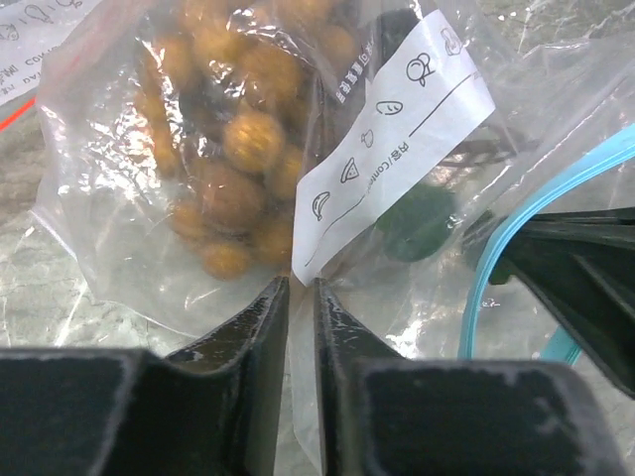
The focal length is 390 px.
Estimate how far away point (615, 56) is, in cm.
28.1
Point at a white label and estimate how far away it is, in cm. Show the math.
Position in the image: (429, 98)
Edge pixels: (295, 218), (468, 55)
Size in the image = √((468 − 295)² + (218 − 55)²) = 238 px
Real size ≈ 8.5 cm
Depth = focal length × real size / size in the image = 390 × 8.5 / 238 = 13.9 cm
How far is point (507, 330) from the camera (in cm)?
23.9
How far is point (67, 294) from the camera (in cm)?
18.7
